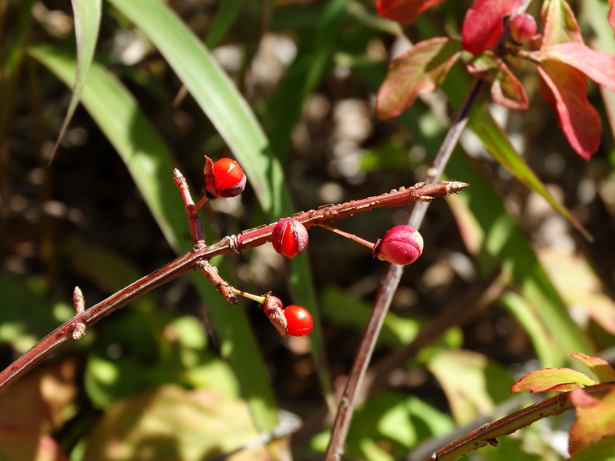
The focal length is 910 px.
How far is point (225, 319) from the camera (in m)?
0.191
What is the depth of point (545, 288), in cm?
21.9
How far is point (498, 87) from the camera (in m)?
0.156
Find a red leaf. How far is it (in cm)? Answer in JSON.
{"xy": [571, 106], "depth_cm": 15.5}
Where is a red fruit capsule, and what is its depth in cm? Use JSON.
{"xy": [399, 246], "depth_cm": 11.7}
